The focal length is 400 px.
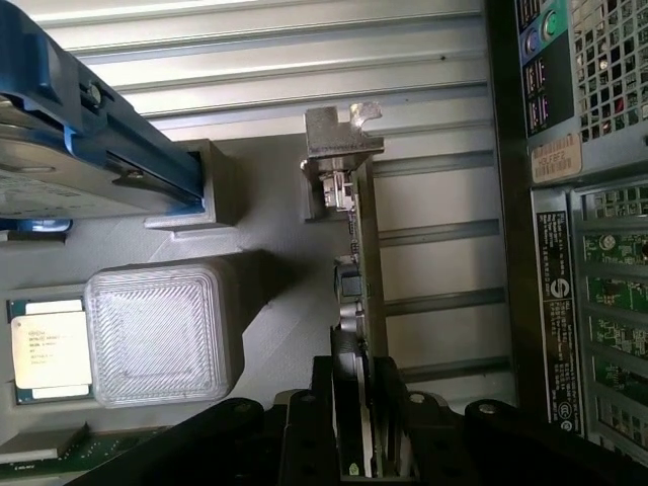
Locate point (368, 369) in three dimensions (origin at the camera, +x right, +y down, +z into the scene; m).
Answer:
(0.015, 0.042, 0.138)

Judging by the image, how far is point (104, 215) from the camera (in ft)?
0.673

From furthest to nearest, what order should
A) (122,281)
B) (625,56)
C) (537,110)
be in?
(537,110) > (625,56) > (122,281)

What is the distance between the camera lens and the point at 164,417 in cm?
21.5

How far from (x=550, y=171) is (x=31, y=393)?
28.1 cm

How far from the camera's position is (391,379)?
124 millimetres

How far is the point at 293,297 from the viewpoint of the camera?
0.716 ft

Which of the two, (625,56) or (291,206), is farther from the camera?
(291,206)

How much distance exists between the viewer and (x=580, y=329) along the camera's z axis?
20.8 centimetres

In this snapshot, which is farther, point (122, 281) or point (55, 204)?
point (55, 204)

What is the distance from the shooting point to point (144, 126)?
0.403 ft

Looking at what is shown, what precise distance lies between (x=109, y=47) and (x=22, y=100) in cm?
18.5

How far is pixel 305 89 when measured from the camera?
22.4cm

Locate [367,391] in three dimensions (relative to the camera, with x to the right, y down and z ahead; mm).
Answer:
(15, 49, 135)

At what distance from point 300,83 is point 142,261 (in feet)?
0.433

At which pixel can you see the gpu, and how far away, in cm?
(365,273), 14.2 cm

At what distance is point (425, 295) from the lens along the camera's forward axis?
225 mm

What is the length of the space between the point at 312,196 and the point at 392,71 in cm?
9.9
